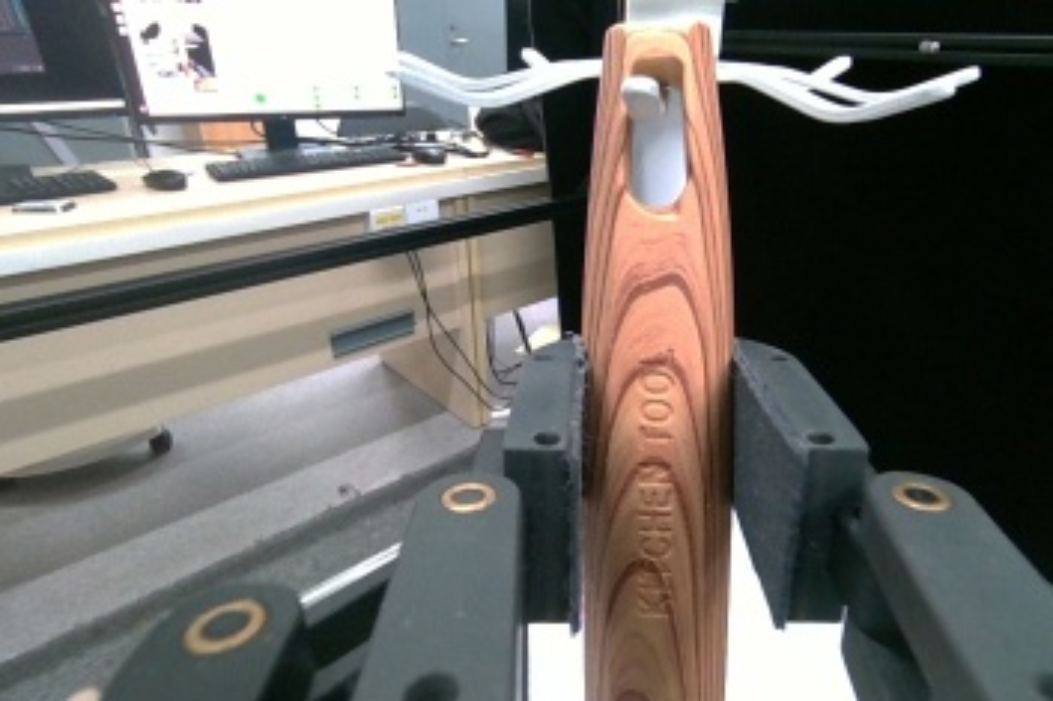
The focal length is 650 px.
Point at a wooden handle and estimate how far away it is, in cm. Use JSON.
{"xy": [660, 261], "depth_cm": 9.9}
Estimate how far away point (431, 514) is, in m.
0.069
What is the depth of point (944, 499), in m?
0.071
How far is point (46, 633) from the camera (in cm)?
118.5
